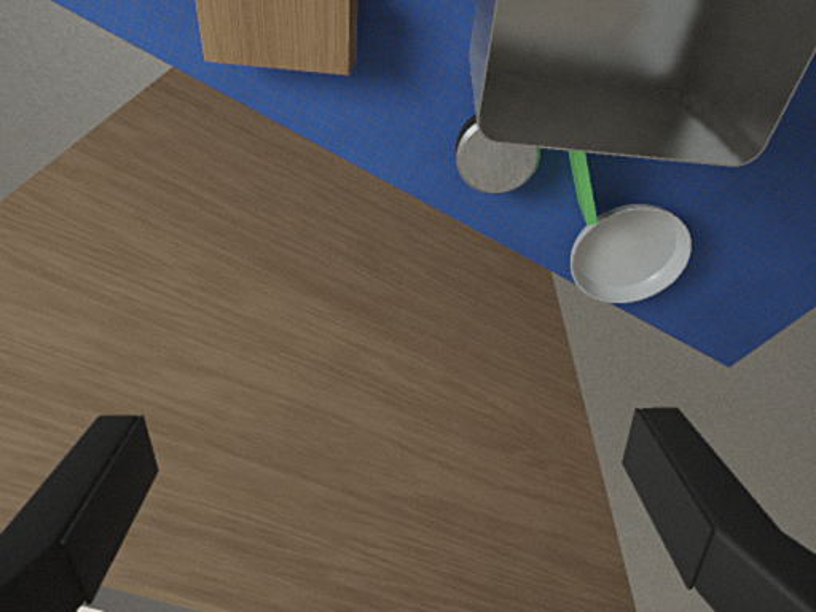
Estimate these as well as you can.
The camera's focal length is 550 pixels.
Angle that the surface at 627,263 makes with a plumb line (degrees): 90 deg
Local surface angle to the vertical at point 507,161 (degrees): 90 deg
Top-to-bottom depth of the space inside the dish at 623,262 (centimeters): 2.1 centimeters
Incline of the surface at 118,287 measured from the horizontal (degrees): 90 deg
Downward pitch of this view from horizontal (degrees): 50 deg
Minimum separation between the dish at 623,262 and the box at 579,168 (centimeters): 1.6 centimeters
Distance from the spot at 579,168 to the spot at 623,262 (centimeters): 17.5 centimeters
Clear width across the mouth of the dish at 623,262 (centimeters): 13.0 centimeters
